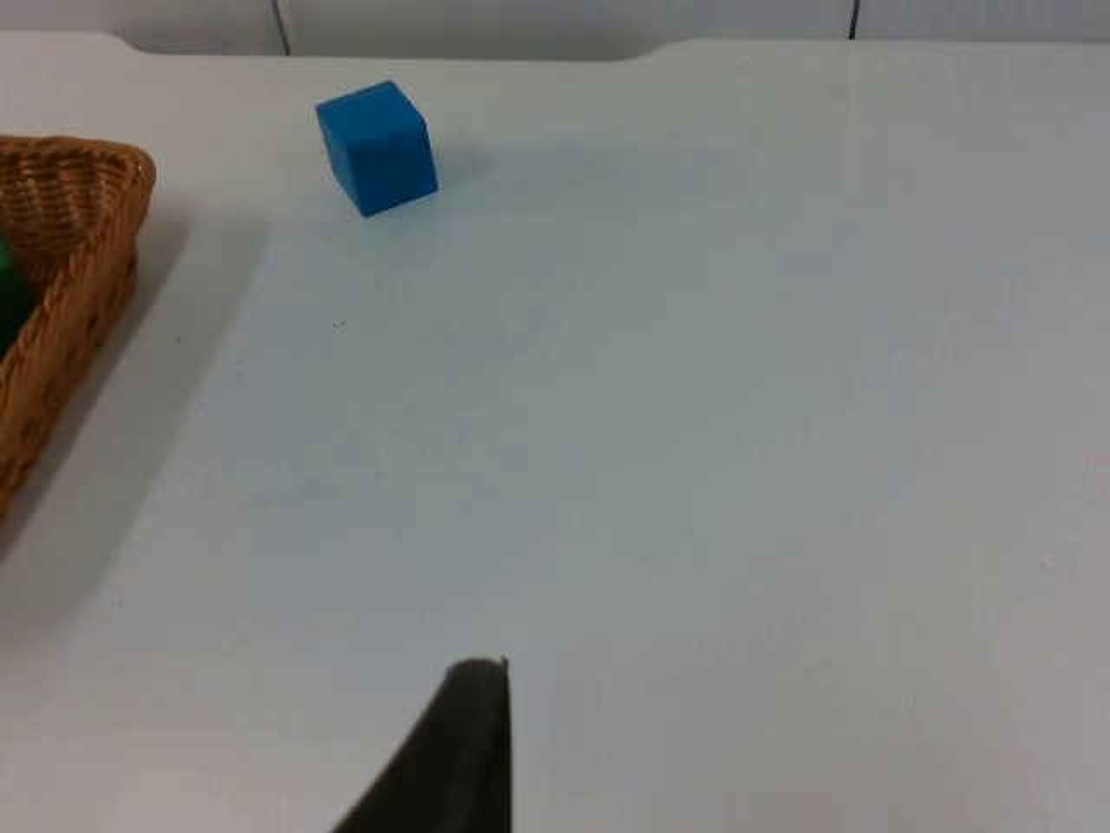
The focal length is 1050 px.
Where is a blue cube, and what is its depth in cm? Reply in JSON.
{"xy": [375, 134], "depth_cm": 59.0}
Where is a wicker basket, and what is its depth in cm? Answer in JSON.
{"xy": [75, 195], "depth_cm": 58.6}
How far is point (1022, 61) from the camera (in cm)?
67.9
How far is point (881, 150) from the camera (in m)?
0.630
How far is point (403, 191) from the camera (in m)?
0.620
